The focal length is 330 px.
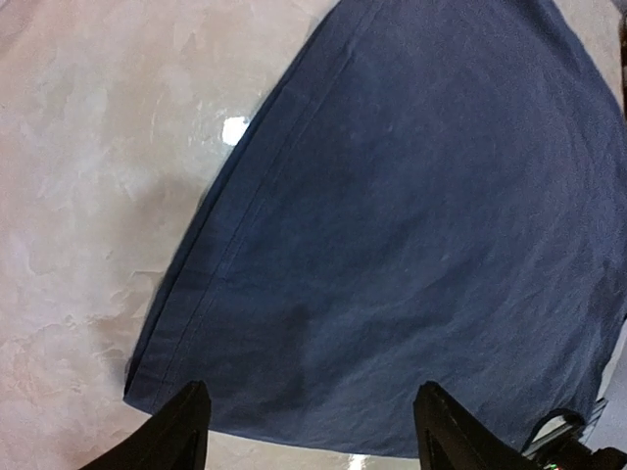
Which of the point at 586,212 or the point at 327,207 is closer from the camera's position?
the point at 327,207

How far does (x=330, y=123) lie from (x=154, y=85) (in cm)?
10.3

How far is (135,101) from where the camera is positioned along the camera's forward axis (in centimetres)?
15.5

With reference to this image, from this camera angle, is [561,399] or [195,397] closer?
[195,397]

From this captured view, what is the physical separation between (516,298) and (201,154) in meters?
0.288

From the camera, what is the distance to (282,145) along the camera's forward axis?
7.19 inches

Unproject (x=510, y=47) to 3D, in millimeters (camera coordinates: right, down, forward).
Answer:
(174, -159, 224)

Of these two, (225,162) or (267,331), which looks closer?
(225,162)

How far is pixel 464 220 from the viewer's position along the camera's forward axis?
0.230 m

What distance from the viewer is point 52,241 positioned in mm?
152

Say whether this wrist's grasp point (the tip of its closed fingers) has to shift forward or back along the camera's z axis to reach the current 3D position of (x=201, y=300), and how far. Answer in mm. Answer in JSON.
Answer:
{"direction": "forward", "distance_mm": 90}

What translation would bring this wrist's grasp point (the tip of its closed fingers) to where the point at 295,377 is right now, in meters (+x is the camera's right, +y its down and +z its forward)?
(-0.011, 0.046, 0.116)

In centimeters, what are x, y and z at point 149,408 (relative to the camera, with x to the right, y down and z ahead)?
(-10.7, 11.8, 18.1)

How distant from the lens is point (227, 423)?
0.197 m

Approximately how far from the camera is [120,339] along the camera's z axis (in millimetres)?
172

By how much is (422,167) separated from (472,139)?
53 millimetres

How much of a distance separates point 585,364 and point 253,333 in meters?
0.505

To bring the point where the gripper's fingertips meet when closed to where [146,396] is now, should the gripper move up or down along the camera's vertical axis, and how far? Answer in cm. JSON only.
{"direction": "down", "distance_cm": 5.5}

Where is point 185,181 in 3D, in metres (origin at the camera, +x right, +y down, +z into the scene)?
(-0.068, -0.026, 0.171)

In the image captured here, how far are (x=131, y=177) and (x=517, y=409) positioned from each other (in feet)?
1.462

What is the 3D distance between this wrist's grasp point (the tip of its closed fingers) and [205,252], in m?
0.113

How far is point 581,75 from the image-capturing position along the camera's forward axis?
26.3cm

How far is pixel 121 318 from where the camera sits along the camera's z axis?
0.171m

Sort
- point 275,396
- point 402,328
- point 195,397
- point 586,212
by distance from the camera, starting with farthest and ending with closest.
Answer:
point 586,212
point 402,328
point 275,396
point 195,397

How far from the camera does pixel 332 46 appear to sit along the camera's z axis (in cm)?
18.1

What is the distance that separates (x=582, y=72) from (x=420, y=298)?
1.074ft

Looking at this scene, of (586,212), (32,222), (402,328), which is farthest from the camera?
(586,212)
